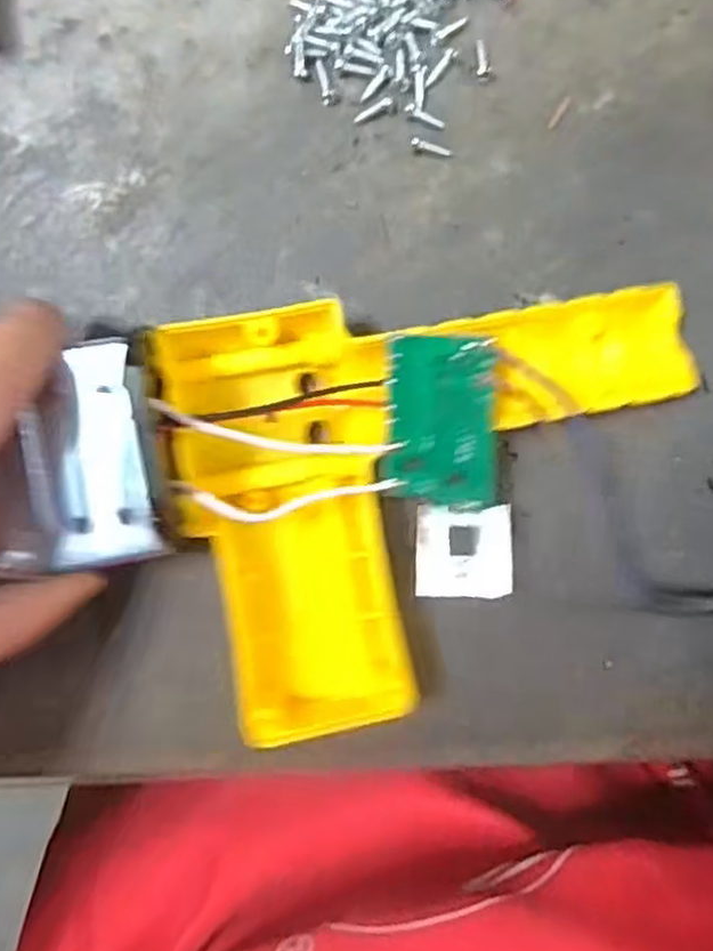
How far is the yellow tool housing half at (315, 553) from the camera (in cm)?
23.6
